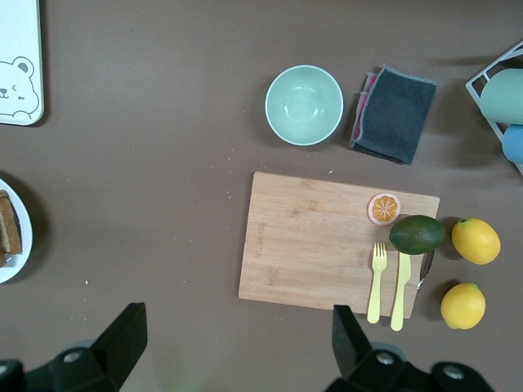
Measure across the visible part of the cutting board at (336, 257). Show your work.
Real size ≈ 23.8 cm
Opposite edges: (330, 309), (346, 184)
Size in pixels = sqrt((346 - 330)^2 + (309 - 184)^2) = 126 px
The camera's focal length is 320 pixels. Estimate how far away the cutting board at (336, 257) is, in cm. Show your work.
Depth = focal length * real size / size in pixels = 320 * 23.8 / 126 = 60.4 cm
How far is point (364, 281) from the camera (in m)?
0.580
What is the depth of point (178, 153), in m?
0.555
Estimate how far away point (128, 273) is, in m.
0.598
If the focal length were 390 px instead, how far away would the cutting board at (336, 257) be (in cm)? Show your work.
Depth = focal length * real size / size in pixels = 390 * 23.8 / 126 = 73.7 cm
